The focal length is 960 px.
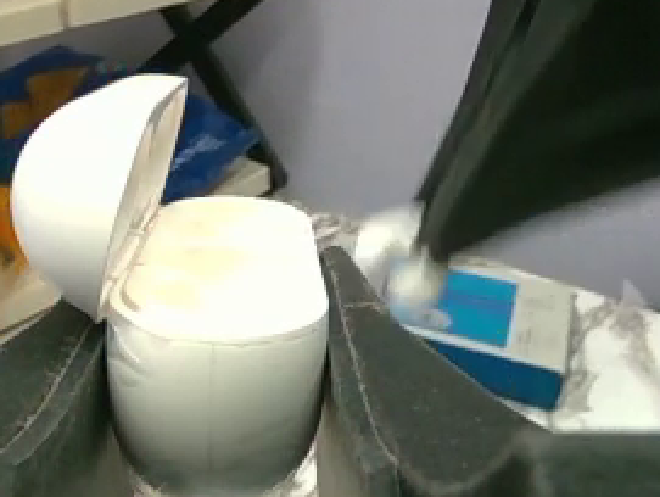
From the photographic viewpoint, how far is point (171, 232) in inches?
4.60

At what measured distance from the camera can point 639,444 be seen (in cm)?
3.6

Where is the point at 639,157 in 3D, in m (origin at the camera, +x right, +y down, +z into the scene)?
(0.085, -0.026, 0.268)

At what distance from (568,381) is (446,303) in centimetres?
10.1

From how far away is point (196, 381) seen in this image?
9.8cm

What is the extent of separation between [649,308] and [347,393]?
821 mm

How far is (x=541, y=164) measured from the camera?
26.1 cm

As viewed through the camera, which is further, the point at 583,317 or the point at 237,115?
the point at 237,115

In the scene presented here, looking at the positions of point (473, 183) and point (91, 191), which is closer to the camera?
point (91, 191)

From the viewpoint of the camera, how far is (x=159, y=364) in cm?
9.7

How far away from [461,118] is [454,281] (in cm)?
48.5

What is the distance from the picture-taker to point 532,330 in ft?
2.291

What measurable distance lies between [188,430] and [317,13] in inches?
31.18

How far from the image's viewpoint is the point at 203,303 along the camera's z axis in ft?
0.332

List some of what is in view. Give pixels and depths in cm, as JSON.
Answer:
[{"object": "case", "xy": [215, 349], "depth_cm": 9.6}]

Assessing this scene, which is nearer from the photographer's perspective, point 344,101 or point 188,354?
point 188,354

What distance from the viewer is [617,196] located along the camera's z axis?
274mm

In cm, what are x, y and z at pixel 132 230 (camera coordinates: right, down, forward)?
(-2.2, -0.2, 10.8)
